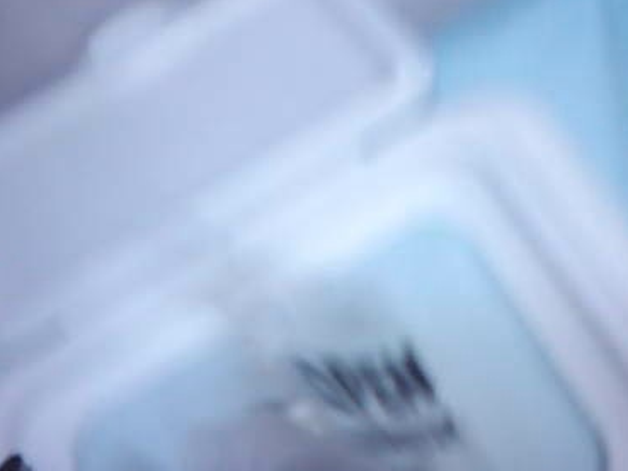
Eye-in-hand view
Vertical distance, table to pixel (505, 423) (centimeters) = 5.9
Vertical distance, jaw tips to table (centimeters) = 7.9
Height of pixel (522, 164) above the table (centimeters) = 5.8
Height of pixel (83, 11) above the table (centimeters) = 0.0
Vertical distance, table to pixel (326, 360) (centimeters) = 5.9
